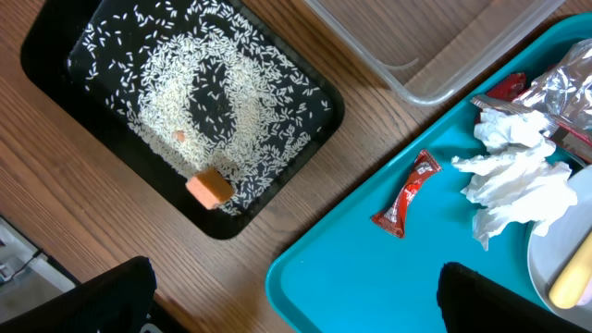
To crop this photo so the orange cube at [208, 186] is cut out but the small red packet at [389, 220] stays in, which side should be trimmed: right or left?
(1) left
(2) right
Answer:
1
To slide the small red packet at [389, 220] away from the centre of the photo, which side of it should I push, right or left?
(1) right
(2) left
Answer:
2
